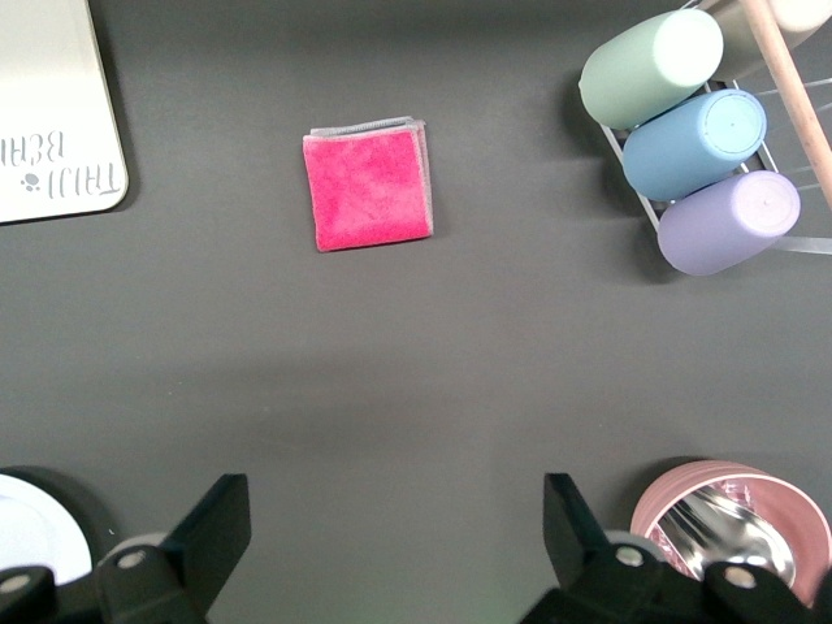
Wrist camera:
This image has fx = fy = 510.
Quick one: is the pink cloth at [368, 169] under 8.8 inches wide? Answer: yes
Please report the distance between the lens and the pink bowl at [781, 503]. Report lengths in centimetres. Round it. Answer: Close to 52 centimetres.
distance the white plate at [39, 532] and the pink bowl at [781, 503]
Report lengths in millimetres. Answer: About 829 millimetres, straight-line.
